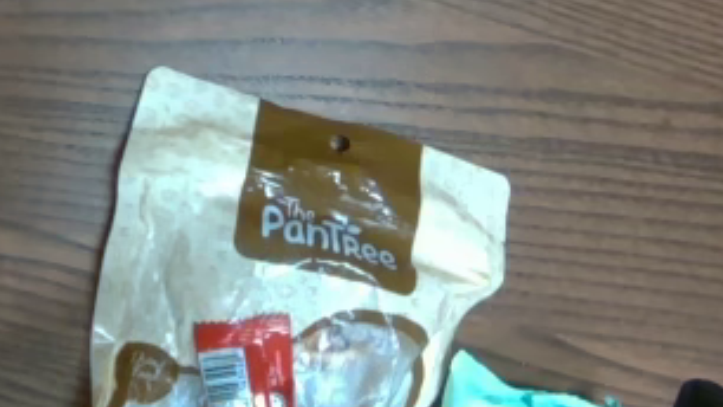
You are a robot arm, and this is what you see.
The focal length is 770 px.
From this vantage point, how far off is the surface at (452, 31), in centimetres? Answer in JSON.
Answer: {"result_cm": 32.1}
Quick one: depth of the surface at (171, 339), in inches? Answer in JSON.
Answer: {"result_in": 10.4}
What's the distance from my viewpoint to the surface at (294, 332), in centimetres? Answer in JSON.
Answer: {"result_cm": 27.2}
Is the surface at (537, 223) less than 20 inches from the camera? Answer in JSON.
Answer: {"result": true}
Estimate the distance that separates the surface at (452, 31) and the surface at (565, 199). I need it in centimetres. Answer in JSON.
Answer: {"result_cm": 8.7}
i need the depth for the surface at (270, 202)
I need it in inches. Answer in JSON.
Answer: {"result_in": 10.7}
